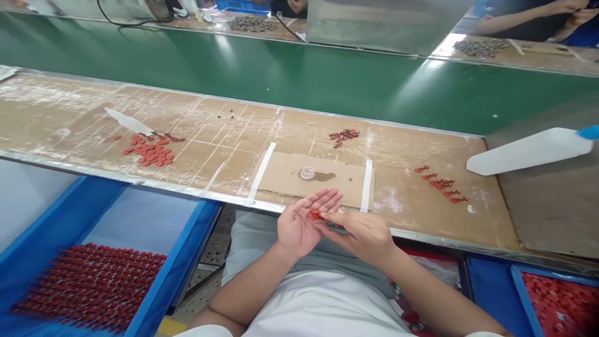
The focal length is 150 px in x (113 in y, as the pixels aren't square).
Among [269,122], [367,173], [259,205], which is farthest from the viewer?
[269,122]

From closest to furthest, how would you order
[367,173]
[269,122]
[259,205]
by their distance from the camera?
1. [259,205]
2. [367,173]
3. [269,122]

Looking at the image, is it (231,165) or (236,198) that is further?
(231,165)

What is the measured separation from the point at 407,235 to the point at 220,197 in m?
0.437

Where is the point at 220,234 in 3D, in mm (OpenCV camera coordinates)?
(-523, 583, 1024)

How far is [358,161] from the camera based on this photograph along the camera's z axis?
39.6 centimetres

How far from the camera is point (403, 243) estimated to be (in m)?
0.814

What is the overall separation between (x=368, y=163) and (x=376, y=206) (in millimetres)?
146

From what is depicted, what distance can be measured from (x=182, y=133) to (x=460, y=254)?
3.541 feet

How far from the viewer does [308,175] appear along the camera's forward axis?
0.350 m

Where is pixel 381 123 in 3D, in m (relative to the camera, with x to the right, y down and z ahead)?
(0.279, -0.208, 0.472)

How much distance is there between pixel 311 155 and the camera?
402 millimetres

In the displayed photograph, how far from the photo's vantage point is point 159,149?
41.2cm

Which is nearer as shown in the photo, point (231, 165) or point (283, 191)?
point (283, 191)

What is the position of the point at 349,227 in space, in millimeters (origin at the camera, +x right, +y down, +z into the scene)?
(80, 107, 215)

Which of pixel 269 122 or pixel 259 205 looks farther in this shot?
pixel 269 122

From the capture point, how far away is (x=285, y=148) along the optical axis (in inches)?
16.17

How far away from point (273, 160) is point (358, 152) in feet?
0.781

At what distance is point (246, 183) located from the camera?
0.362 meters

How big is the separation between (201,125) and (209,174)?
22.5cm

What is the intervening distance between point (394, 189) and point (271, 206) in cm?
30.9

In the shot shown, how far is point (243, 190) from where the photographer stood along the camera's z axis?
0.355m

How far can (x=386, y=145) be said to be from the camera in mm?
429
